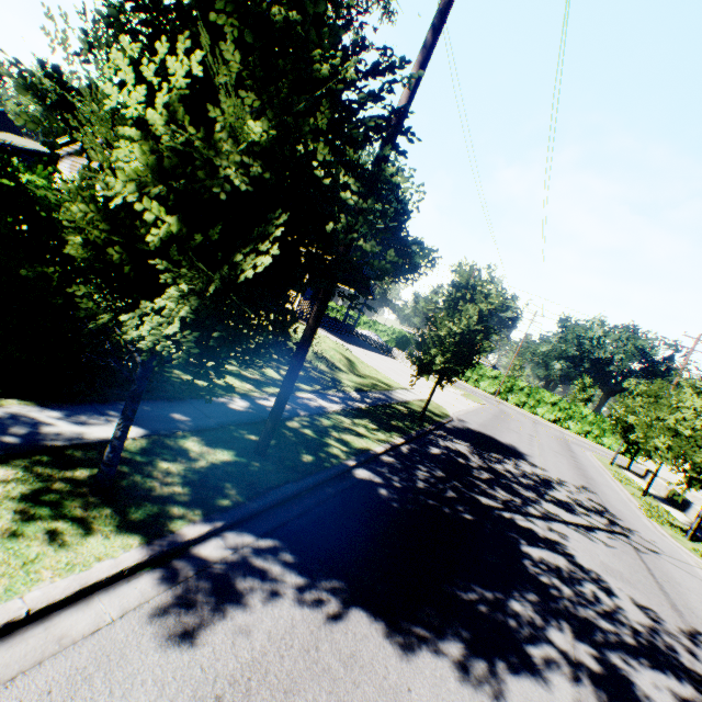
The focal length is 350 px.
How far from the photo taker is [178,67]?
7.10ft

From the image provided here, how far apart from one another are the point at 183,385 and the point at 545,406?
1805 inches

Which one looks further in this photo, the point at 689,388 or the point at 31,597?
the point at 689,388

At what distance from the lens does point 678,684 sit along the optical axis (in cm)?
519

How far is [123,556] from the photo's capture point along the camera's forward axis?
3432mm

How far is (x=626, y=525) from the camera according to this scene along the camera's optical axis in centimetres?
1245

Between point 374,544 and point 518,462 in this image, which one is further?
point 518,462

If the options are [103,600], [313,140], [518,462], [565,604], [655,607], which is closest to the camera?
[313,140]

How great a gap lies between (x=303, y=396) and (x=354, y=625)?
7.45 meters

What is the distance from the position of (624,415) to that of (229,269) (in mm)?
32078

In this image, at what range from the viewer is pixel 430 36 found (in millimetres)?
5531

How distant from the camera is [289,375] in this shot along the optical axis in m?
6.18

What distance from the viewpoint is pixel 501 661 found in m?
4.25

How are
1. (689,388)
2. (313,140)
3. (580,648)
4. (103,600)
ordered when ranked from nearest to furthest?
(313,140) < (103,600) < (580,648) < (689,388)

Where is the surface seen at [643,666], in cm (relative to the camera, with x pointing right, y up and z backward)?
(440, -474, -528)

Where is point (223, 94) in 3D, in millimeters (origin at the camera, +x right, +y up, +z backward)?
(-902, 1807, -2477)

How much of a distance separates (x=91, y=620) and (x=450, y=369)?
12.2m

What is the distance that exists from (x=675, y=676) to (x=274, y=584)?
6406 millimetres

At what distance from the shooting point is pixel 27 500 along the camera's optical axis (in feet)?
11.8

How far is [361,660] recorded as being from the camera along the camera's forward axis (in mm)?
3537

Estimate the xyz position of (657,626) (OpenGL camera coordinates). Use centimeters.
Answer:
(574, -517, -657)

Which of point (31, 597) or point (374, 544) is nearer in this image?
point (31, 597)

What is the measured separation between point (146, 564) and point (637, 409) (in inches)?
1296
